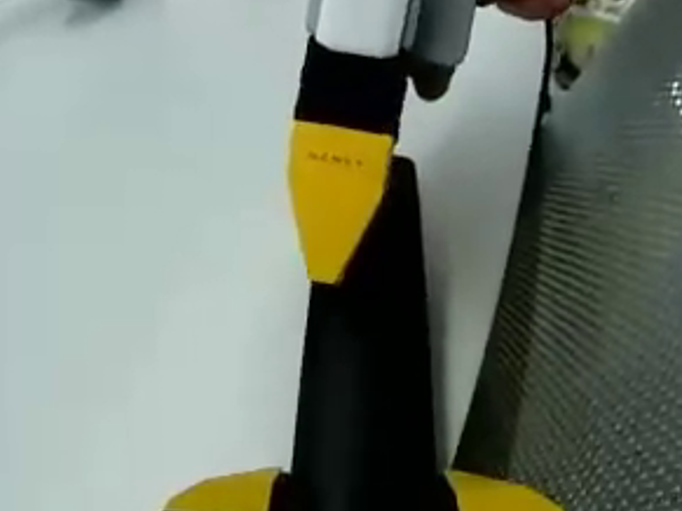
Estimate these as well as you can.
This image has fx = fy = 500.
[INFO] the point at (631, 458) camera depth: 11.7 centimeters.
[INFO] the point at (655, 113) distance from viewpoint: 15.7 centimeters.
[INFO] the point at (319, 162) camera depth: 11.8 centimeters.
[INFO] the point at (636, 162)/the point at (350, 144) farther from lens: The point at (636, 162).
[INFO] greater camera distance (the point at (233, 371), the point at (31, 294)): The point at (31, 294).
[INFO] the point at (233, 371)–the point at (631, 458) distance: 12.5 centimeters.
[INFO] distance from the point at (655, 113) to the point at (636, 162): 2.1 centimeters.
